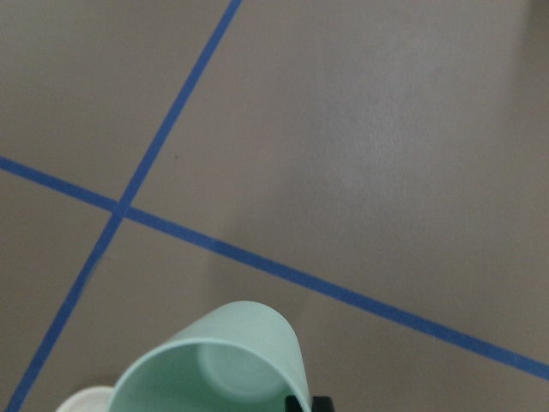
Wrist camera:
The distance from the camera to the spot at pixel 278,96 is 33.6cm.
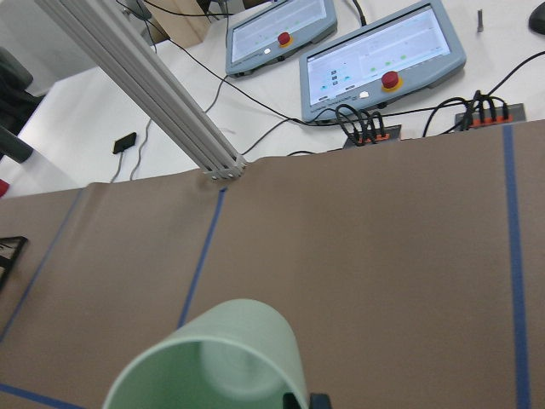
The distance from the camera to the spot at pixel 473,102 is 51.6cm.
